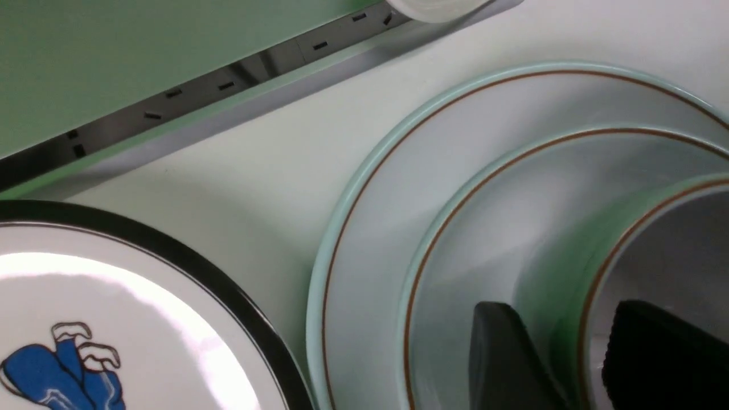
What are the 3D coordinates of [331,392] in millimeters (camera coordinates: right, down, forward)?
(-10, 54, 153)

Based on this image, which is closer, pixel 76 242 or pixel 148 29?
pixel 76 242

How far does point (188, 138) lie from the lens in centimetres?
16.8

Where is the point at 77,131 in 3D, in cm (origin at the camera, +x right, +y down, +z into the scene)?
(-9.2, -2.5, 16.5)

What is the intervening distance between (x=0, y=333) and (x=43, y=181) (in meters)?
0.047

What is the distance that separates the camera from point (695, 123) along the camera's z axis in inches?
6.81

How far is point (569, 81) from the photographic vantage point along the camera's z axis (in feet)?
0.560

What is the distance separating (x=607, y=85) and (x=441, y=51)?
56 millimetres

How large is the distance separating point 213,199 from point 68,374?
0.066 metres

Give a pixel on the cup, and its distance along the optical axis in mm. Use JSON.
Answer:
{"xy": [560, 274], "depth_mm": 168}

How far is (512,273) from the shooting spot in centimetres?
16.8

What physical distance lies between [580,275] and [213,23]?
5.75 inches

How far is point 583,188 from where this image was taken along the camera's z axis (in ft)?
0.558

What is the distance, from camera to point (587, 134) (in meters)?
0.169

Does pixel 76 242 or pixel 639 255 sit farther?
pixel 639 255

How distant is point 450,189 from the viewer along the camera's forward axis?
0.543ft

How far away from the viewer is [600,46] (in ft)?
0.615
